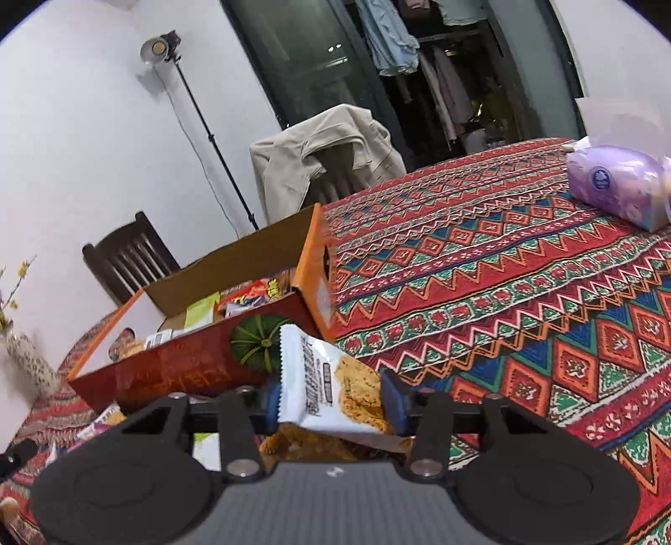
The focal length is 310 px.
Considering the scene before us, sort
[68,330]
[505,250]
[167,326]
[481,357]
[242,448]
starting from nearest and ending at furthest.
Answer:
[242,448] < [481,357] < [505,250] < [167,326] < [68,330]

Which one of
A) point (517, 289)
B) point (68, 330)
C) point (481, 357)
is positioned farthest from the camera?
point (68, 330)

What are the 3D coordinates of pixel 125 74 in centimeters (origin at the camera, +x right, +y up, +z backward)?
(-119.0, 128.8, -108.5)

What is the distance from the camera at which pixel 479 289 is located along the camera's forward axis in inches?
9.26

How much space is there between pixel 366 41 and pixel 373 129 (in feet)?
5.520

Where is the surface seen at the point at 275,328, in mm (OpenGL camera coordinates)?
(-42, -17, -210)

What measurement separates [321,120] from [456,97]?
2414 millimetres

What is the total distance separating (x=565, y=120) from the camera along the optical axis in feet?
5.354

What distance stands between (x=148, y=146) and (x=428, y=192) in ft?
4.837

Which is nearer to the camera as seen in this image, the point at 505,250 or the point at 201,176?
the point at 505,250

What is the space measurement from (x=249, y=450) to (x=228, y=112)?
1998 mm

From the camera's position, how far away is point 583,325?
6.23 inches

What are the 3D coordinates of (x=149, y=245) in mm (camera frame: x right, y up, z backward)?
(-775, 236, -1109)

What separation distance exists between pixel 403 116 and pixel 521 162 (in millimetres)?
2725

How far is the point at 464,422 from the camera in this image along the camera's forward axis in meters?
0.085

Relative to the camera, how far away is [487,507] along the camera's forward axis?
4.1cm

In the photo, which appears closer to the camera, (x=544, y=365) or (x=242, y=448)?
(x=242, y=448)

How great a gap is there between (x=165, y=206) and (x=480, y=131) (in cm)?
338.2

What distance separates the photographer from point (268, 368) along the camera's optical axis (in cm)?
23.2

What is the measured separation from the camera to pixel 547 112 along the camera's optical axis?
1.625 metres

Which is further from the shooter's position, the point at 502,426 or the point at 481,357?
the point at 481,357

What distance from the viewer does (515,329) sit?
0.607 ft

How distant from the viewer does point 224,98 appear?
1498 mm
